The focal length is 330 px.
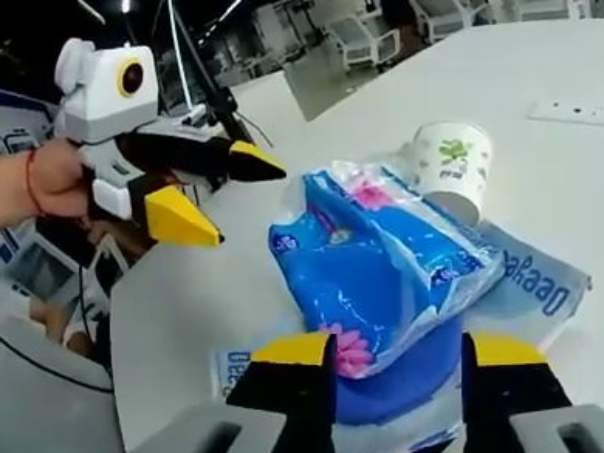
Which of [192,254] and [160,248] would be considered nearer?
[192,254]

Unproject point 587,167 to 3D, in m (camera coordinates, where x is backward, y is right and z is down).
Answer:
(-0.196, 0.239, -0.045)

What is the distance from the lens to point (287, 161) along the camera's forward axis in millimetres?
544

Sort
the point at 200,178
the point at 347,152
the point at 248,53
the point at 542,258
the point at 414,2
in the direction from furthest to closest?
the point at 248,53 → the point at 414,2 → the point at 347,152 → the point at 200,178 → the point at 542,258

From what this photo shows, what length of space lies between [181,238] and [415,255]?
0.121 metres

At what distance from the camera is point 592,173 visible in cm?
18.9

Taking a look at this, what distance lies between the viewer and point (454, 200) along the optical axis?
0.205 metres

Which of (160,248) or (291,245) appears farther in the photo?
(160,248)

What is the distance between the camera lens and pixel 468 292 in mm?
137

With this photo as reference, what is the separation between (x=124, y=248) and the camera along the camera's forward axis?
5.339 ft

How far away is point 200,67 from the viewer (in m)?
0.643

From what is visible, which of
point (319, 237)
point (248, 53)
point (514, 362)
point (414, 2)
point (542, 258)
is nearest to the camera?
point (514, 362)

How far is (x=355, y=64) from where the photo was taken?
9.624 feet

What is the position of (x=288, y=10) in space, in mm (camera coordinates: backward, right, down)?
(-4579, -429, -3511)

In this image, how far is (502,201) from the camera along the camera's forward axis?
0.760 ft

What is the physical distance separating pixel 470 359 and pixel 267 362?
0.197 feet

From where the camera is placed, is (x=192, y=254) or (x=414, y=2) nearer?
(x=192, y=254)

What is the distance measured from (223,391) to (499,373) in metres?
0.165

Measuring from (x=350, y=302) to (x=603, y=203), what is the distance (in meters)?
0.201

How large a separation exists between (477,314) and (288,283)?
114 mm

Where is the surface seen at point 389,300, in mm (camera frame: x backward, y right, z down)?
(-157, 42, 38)

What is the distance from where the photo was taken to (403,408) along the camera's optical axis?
131mm

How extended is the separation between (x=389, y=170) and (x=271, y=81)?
6.075ft
